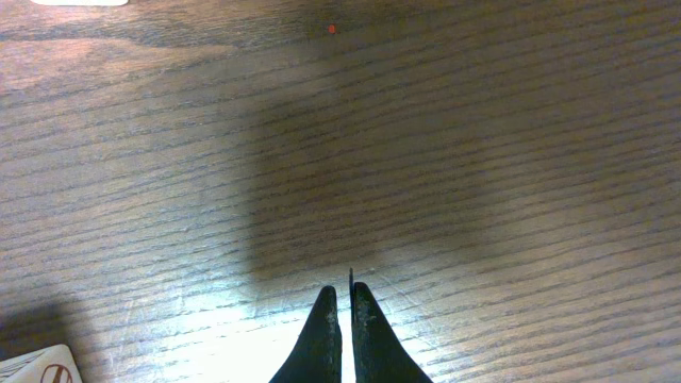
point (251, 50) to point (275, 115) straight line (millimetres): 22
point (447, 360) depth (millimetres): 121
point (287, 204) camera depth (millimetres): 116
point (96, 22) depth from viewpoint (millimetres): 110
